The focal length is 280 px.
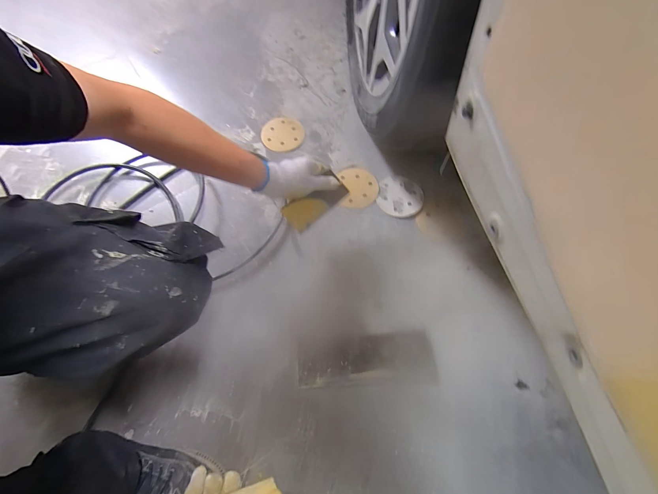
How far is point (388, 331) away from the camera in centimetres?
58.0

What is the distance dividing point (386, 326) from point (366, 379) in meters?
0.112

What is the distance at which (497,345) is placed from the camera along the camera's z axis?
563 mm

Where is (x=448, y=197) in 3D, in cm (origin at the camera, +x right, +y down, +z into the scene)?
(28.9, -11.9, 67.5)

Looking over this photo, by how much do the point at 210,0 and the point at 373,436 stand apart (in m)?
1.501

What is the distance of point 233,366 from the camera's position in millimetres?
543

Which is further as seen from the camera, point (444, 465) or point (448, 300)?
point (448, 300)

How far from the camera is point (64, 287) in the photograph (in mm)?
316

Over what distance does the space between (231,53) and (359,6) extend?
0.470 m

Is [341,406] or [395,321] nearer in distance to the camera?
[341,406]

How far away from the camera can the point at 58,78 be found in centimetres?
25.6

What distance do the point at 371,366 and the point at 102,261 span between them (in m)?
0.467

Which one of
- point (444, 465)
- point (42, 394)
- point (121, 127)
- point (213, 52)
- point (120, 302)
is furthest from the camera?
point (213, 52)

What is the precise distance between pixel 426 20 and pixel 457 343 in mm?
548

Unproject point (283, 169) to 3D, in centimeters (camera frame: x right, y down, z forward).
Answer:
(-8.1, -13.9, 50.3)

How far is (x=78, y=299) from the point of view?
1.052 ft

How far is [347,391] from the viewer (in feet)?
1.741

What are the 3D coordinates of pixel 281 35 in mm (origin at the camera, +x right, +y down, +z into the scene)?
(-160, -704, 932)

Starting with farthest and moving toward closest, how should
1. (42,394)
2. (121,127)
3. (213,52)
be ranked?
(213,52), (42,394), (121,127)

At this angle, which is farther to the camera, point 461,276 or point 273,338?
point 461,276

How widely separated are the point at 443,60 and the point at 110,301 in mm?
532

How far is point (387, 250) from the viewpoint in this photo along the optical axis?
65.8cm

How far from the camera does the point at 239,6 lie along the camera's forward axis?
3.403 ft
